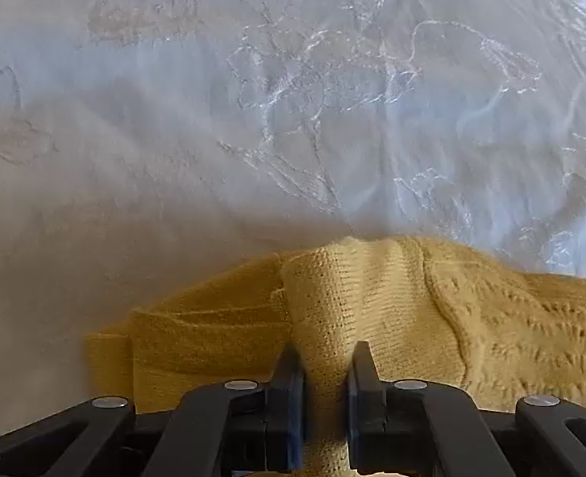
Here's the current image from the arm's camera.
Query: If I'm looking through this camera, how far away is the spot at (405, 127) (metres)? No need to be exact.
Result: That's 0.27 metres.
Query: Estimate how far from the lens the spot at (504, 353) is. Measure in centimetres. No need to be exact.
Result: It's about 21 centimetres away.
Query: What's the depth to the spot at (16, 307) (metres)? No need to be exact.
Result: Close to 0.19 metres.
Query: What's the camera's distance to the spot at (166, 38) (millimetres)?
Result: Close to 250 millimetres.
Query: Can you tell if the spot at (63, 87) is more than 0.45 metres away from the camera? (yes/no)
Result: no
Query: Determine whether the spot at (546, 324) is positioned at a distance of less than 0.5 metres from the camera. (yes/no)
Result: yes
